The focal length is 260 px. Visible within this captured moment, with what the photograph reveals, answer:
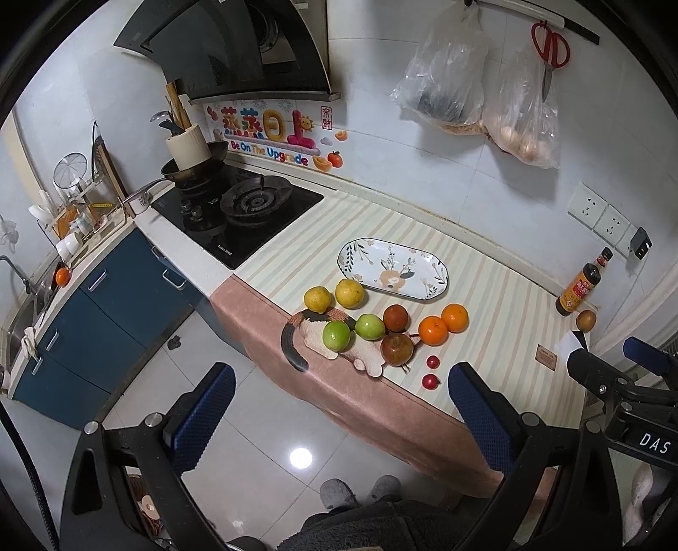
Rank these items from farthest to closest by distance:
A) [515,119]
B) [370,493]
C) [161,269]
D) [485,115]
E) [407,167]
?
[161,269] > [370,493] > [407,167] > [485,115] > [515,119]

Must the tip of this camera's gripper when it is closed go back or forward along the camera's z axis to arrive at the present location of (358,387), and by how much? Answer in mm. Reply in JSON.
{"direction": "forward", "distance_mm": 347}

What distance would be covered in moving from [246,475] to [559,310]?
141.6cm

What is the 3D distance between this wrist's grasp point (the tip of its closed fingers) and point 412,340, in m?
0.395

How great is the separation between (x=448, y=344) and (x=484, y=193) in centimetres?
39.9

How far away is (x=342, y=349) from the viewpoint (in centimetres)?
50.8

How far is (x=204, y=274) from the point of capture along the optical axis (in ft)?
2.148

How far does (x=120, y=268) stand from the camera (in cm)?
89.4

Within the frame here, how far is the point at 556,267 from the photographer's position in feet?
1.819

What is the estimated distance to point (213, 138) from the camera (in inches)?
42.34

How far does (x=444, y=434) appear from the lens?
0.411m

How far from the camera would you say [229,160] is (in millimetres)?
1095

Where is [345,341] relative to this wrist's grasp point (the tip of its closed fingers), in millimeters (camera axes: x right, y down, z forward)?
(10, 70, 374)

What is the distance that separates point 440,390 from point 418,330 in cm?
13.5

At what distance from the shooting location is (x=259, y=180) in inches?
33.13

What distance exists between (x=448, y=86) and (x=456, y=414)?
64.2 cm

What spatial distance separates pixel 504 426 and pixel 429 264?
2.008 feet

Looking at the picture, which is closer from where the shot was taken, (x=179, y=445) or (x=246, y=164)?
(x=179, y=445)

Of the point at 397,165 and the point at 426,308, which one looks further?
the point at 397,165

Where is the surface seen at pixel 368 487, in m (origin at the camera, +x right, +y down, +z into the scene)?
(0.128, 0.910, 0.926)

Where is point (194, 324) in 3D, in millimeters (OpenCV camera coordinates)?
(-916, 229, 1434)

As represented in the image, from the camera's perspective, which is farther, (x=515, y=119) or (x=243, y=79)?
(x=243, y=79)

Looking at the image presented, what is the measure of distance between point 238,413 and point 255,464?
277 millimetres

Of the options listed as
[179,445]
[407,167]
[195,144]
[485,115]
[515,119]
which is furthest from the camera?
[195,144]

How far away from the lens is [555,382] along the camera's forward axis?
44.2 centimetres

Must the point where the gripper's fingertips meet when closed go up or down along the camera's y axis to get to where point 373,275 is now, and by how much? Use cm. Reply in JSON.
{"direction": "up", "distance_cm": 6.5}

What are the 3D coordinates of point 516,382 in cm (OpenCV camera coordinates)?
(39.4, 21.2, 45.9)
